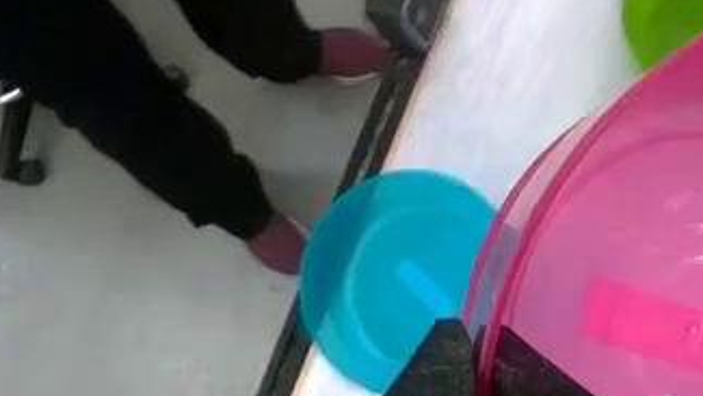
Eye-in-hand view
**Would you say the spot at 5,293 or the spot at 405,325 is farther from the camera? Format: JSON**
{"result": "spot at 5,293"}

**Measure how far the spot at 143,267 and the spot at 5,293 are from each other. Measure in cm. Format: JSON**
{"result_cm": 36}

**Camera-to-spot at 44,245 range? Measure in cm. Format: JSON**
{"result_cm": 156}

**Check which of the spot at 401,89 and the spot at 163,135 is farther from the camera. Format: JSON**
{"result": "spot at 163,135"}

